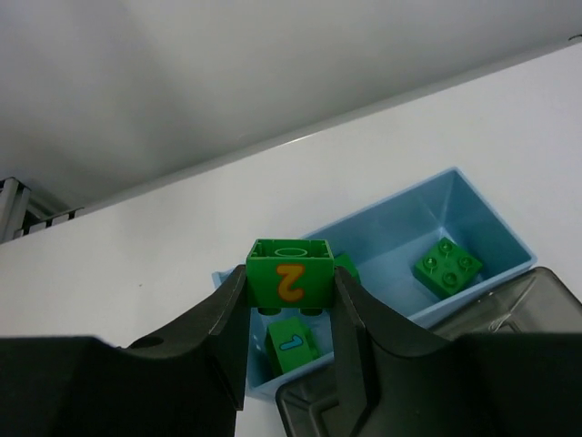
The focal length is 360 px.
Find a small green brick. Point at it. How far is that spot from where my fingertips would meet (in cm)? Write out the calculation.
Where the fingertips would meet: at (291, 275), depth ≈ 14.9 cm
Small green brick: at (446, 270), depth ≈ 23.8 cm
Ahead = object depth − fingertip depth = 23.8 − 14.9 = 8.9 cm
Right of the fingertips ≈ 10.2 cm
Down from the fingertips ≈ 1.0 cm
Total distance = √(ahead² + right² + down²) = √(8.9² + 10.2² + 1.0²) = 13.6 cm
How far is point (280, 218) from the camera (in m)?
0.319
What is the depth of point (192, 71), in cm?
39.0
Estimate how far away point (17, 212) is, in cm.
43.4
